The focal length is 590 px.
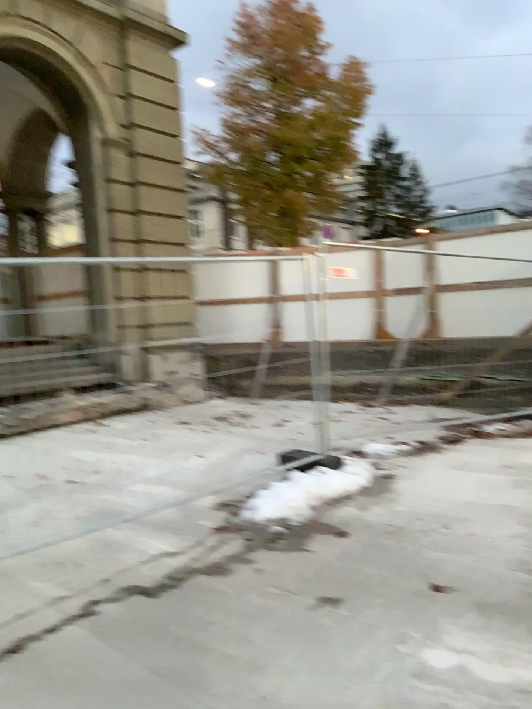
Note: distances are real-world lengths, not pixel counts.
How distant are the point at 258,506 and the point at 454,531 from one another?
1.39m

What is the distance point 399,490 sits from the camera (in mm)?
4578

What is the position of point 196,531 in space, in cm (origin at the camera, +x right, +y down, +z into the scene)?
(-47, 129, 409)

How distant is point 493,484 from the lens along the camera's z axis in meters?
4.53

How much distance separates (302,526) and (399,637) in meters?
1.44

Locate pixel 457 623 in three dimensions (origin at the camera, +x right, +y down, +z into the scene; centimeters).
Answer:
(88, 127, 270)

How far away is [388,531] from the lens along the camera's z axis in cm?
382

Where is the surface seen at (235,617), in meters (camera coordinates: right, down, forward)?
(-0.15, 1.34, 2.92)

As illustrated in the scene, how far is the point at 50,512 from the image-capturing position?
4.54 meters

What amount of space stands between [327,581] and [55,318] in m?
2.34

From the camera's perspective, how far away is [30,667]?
264 centimetres

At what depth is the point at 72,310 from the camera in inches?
154

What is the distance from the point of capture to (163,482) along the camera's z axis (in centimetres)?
471

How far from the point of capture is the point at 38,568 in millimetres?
3709

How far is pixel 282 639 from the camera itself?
8.82 feet

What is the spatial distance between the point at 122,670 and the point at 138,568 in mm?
992
